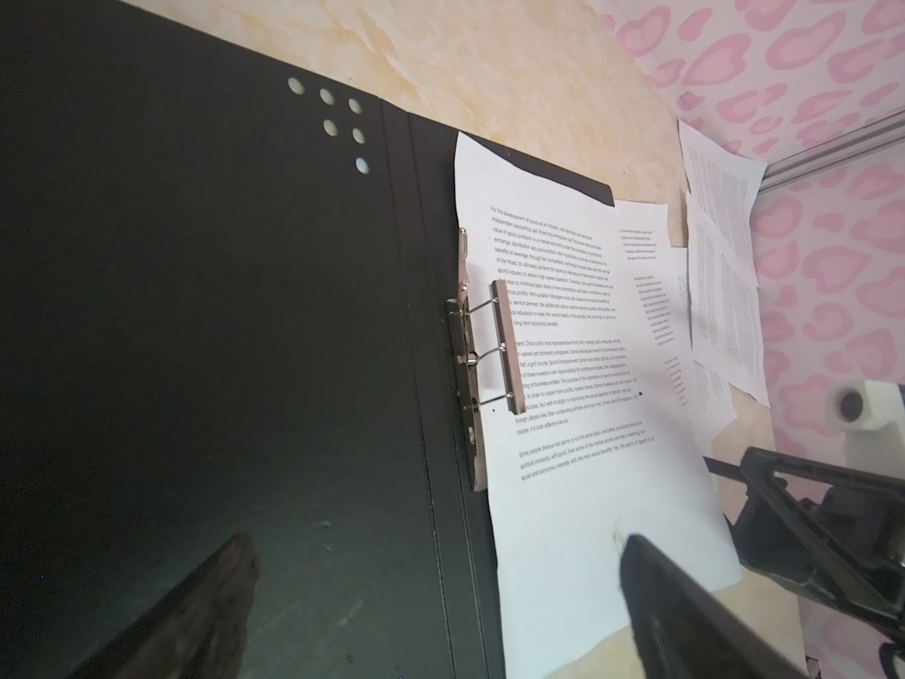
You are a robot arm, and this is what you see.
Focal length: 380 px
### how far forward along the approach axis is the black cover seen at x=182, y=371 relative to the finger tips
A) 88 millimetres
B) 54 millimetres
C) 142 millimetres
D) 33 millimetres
B)

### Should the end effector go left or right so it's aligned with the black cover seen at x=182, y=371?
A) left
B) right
A)

